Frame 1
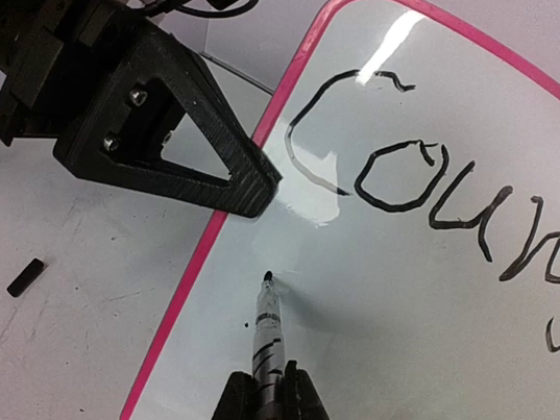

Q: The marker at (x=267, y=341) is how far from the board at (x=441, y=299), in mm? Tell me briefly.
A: 75 mm or so.
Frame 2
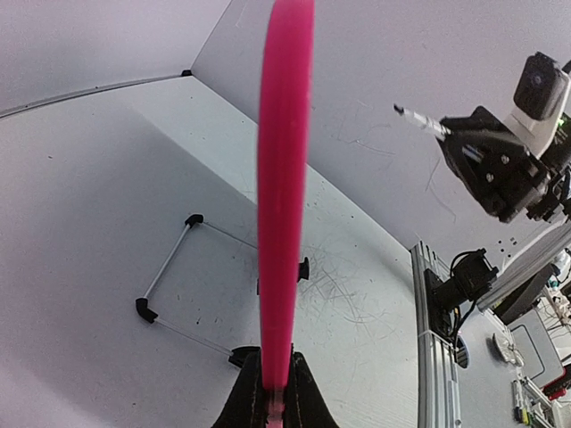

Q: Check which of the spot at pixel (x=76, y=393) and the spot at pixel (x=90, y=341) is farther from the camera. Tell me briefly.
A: I'd go with the spot at pixel (x=90, y=341).
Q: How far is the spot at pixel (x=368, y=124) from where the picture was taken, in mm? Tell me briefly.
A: Approximately 637 mm.
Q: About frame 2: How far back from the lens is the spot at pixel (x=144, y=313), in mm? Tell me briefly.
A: Looks like 252 mm.
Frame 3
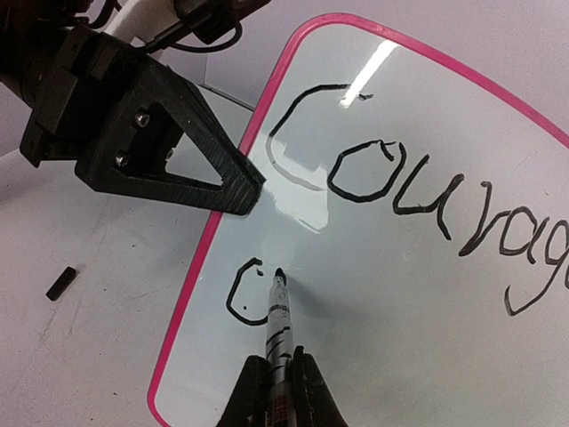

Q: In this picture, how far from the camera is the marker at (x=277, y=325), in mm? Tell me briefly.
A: 107 mm, roughly.
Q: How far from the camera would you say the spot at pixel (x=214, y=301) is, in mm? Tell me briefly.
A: 153 mm or so.
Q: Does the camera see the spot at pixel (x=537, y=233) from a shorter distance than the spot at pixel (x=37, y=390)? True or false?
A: True.
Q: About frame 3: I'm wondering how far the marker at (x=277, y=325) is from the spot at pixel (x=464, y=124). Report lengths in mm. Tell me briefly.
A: 120 mm
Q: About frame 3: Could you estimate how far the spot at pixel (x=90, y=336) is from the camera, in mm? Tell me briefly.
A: 238 mm or so.
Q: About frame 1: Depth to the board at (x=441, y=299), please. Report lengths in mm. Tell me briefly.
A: 133 mm, roughly.
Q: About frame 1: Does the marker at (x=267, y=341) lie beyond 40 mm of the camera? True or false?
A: True.
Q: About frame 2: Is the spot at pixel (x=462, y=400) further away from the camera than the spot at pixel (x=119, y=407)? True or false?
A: True.
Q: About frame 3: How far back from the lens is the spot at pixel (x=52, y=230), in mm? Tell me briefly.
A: The spot at pixel (x=52, y=230) sits about 311 mm away.
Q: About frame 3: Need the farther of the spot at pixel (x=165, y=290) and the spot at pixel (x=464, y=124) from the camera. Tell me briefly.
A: My answer is the spot at pixel (x=165, y=290).
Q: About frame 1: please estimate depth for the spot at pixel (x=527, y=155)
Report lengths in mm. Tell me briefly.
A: The camera is 120 mm from the spot at pixel (x=527, y=155).
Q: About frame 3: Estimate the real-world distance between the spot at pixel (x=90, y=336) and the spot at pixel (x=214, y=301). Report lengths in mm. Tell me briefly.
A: Best guess: 183 mm.
